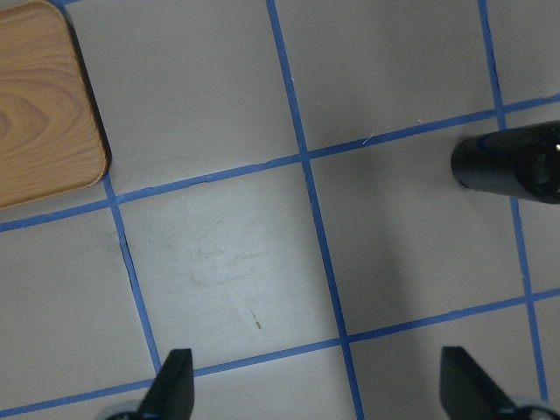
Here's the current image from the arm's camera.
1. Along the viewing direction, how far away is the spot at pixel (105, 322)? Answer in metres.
0.512
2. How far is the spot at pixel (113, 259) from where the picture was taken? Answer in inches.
19.8
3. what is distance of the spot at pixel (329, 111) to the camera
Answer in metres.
0.485
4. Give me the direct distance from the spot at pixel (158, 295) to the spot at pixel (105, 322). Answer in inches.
3.1
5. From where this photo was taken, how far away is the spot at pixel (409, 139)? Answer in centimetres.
48.9
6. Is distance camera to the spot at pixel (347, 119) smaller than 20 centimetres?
No
